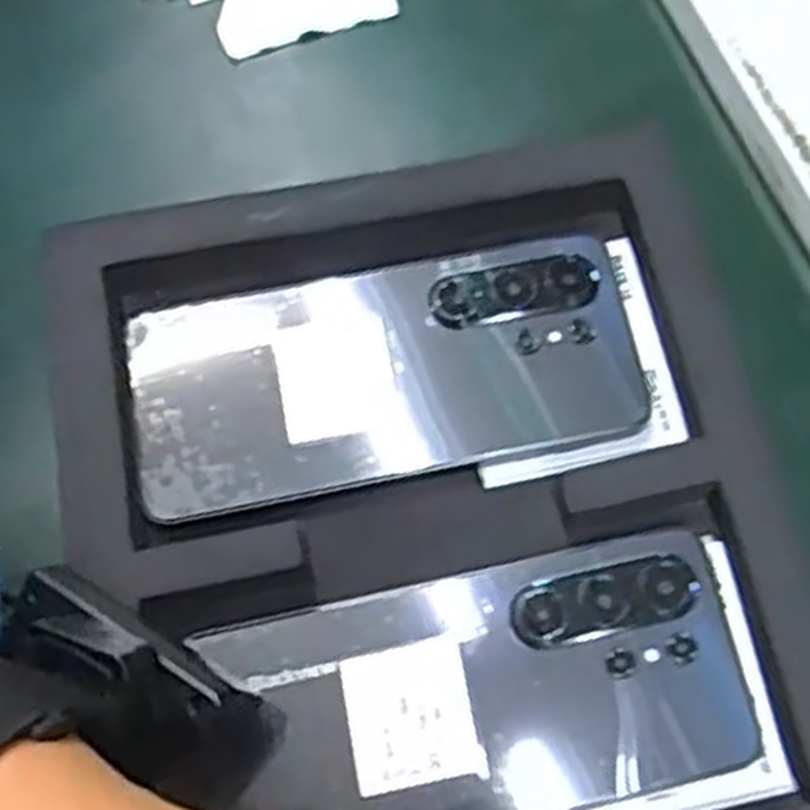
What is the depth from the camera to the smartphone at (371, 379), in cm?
37.7
